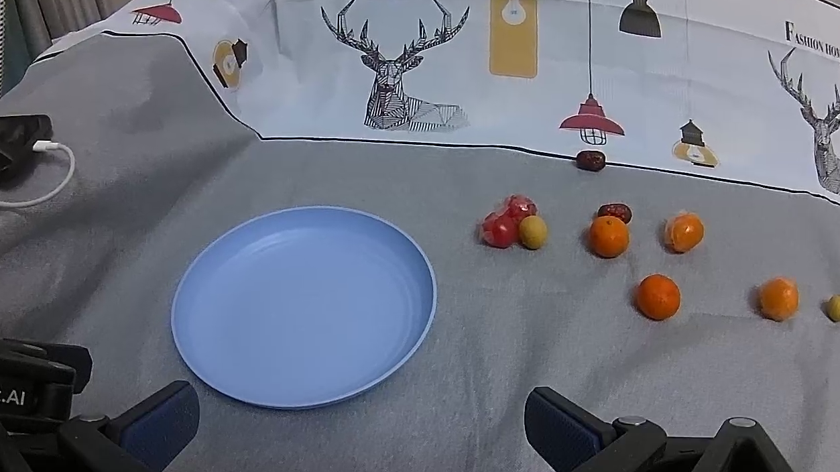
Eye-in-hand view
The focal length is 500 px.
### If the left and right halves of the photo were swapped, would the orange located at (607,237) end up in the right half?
No

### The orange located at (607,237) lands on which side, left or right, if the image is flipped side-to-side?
Left

